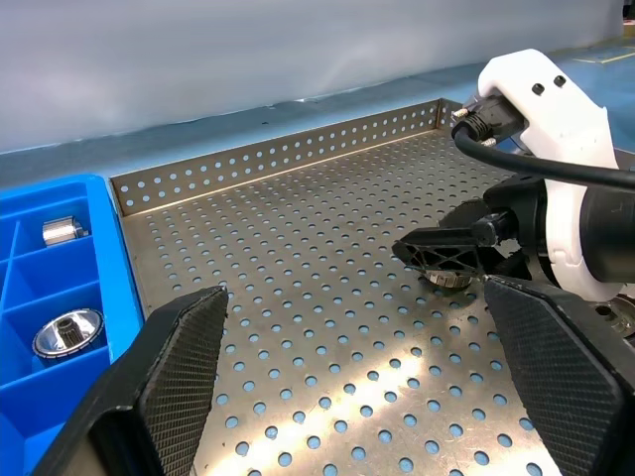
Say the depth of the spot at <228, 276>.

It's about 289 mm away.

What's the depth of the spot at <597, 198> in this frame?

Depth: 153 mm.

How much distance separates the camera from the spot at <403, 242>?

261 mm or so.

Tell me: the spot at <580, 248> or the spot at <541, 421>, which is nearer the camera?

The spot at <541, 421>, I think.

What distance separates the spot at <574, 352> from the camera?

68 mm.

